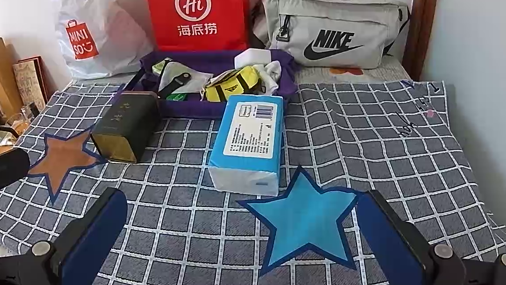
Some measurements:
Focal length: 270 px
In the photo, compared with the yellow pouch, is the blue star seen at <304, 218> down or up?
Down.
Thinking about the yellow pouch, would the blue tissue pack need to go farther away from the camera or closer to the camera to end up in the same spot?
Farther.
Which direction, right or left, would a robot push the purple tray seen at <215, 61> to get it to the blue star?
Right.
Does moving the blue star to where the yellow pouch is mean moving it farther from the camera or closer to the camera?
Farther.
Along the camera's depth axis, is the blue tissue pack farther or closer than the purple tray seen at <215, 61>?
Closer.
